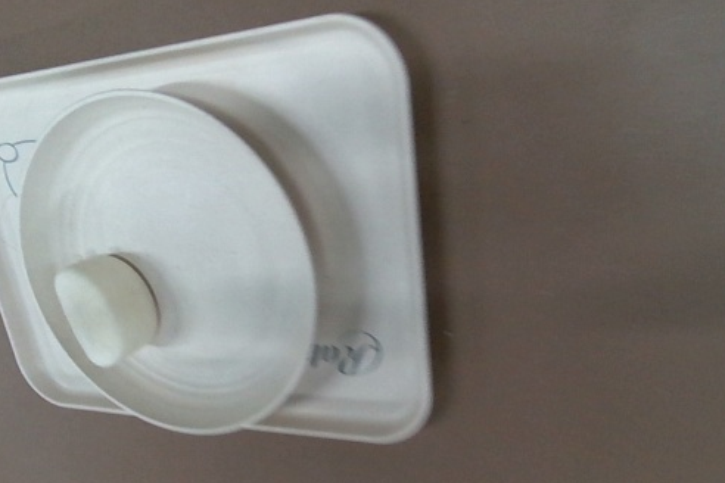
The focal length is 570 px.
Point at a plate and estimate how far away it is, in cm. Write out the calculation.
Pixel: (140, 178)
Opposite edges: (86, 99), (249, 424)
Size in pixels = sqrt((249 - 86)**2 + (424 - 99)**2) = 364 px
Actual size ~ 20.2 cm
Depth = focal length * actual size / size in pixels = 570 * 20.2 / 364 = 31.6 cm
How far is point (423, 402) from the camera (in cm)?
30.7
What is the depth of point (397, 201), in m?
0.276
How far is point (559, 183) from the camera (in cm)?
24.8
